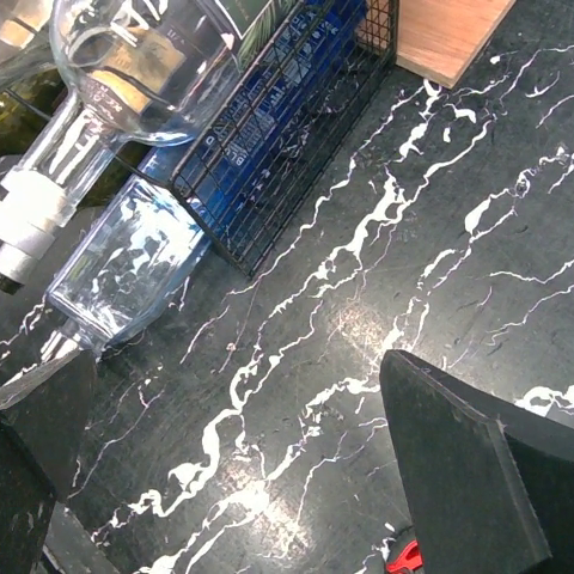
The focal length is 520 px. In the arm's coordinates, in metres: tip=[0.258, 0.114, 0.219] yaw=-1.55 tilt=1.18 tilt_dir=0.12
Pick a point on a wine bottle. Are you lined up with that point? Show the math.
Wine bottle: pixel (135, 257)
Spot straight below the gripper: (309, 409)
Gap right in the picture ≈ -0.096 m
Gap up in the picture ≈ 0.090 m
Picture right, in the arm's axes = (cos(yaw), sin(yaw)) = (cos(-1.55), sin(-1.55)) = (0.021, -1.000)
Picture up, in the arm's axes = (-sin(yaw), cos(yaw)) = (1.000, 0.021)
Move = gap right · picture right + gap up · picture up = -0.096 · (0.021, -1.000) + 0.090 · (1.000, 0.021) = (0.088, 0.098) m
New position = tip + move = (0.258, 0.114) + (0.088, 0.098) = (0.346, 0.212) m
Distance to move = √(0.088² + 0.098²) = 0.132 m
Lined up (within 0.02 m)? 0.132 ≥ 0.02, so no
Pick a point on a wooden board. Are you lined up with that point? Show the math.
Wooden board: pixel (445, 26)
Spot straight below the gripper: (309, 409)
Gap right in the picture ≈ 0.115 m
Gap up in the picture ≈ 0.268 m
Picture right, in the arm's axes = (cos(yaw), sin(yaw)) = (cos(-1.55), sin(-1.55)) = (0.021, -1.000)
Picture up, in the arm's axes = (-sin(yaw), cos(yaw)) = (1.000, 0.021)
Move = gap right · picture right + gap up · picture up = 0.115 · (0.021, -1.000) + 0.268 · (1.000, 0.021) = (0.270, -0.109) m
New position = tip + move = (0.258, 0.114) + (0.270, -0.109) = (0.528, 0.005) m
Distance to move = √(0.270² + (-0.109)²) = 0.291 m
Lined up (within 0.02 m)? 0.291 ≥ 0.02, so no
